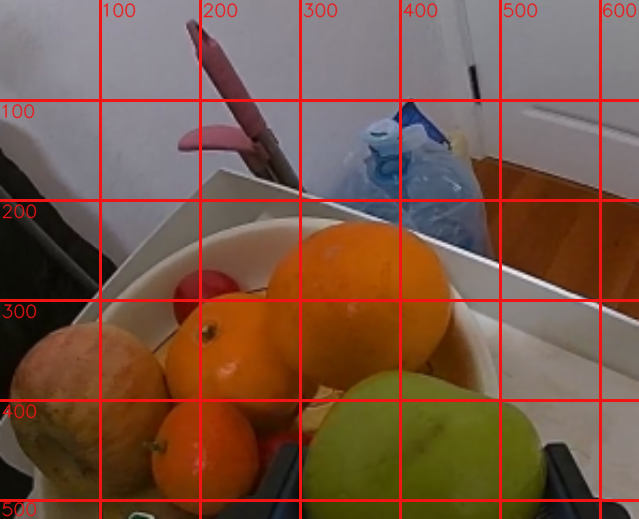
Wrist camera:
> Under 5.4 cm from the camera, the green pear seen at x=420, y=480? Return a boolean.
False
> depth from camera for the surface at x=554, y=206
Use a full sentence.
From where the picture was taken, the surface at x=554, y=206 is about 115.3 cm away.
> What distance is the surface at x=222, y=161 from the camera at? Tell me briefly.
The surface at x=222, y=161 sits 81.7 cm from the camera.
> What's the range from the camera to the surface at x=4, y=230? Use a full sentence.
Seen from the camera, the surface at x=4, y=230 lies at a depth of 44.1 cm.
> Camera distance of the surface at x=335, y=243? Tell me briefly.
The camera depth at the surface at x=335, y=243 is 15.8 cm.
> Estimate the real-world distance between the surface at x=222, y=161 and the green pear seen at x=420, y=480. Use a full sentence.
The surface at x=222, y=161 and the green pear seen at x=420, y=480 are 78.1 cm apart.
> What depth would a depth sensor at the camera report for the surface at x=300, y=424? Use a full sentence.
In this image, the depth of the surface at x=300, y=424 is roughly 18.3 cm.
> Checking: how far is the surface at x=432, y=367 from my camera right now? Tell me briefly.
The surface at x=432, y=367 is at a depth of 17.1 cm.
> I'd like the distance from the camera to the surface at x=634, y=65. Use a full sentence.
The surface at x=634, y=65 appears at a camera distance of 83.2 cm.
